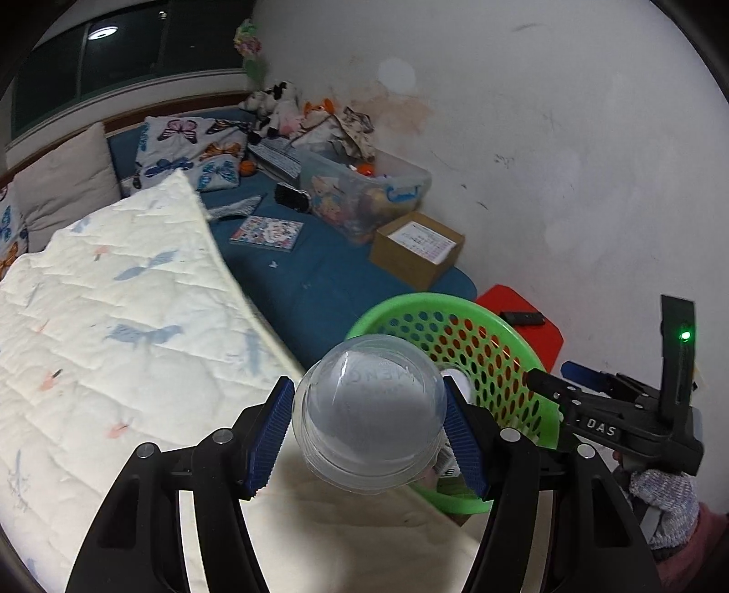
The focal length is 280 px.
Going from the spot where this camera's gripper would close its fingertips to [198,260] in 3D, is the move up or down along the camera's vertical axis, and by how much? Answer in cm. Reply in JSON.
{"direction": "up", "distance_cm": 9.2}

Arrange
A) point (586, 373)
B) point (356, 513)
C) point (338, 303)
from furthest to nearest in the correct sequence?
1. point (338, 303)
2. point (586, 373)
3. point (356, 513)

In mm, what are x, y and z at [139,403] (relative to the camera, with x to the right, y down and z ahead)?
(-174, 72, 156)

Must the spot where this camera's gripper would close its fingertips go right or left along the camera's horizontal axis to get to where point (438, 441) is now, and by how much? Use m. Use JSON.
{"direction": "right", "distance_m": 0.034}

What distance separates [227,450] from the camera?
0.215 feet

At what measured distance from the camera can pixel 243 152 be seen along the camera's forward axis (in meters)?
1.21

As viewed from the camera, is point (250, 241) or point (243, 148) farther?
point (243, 148)

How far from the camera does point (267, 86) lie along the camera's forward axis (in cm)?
134.8

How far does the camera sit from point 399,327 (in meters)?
0.37

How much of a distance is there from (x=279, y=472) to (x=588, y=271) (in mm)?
869

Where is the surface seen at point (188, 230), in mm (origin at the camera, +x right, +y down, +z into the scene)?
(-224, -103, 298)

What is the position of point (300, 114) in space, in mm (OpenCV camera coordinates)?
(-322, -988, 1137)

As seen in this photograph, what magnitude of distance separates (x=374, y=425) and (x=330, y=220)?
3.000ft

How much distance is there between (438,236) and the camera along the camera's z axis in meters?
0.92

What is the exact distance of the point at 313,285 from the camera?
0.74 meters

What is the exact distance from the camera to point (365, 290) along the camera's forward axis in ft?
2.50

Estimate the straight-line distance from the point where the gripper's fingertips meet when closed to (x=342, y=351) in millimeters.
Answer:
18

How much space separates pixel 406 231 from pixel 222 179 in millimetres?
885

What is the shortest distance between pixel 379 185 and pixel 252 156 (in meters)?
0.92

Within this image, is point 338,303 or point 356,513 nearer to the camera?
point 356,513

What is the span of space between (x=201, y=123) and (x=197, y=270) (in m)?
1.31

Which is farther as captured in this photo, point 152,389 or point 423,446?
point 152,389

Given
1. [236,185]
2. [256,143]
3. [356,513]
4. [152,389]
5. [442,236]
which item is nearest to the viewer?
[356,513]

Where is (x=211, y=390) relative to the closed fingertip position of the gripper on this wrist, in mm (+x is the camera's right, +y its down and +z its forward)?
(-114, 25, 52)

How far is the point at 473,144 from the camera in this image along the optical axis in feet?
2.40

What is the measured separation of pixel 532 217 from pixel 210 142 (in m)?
1.43

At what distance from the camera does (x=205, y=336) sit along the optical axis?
21.3 cm
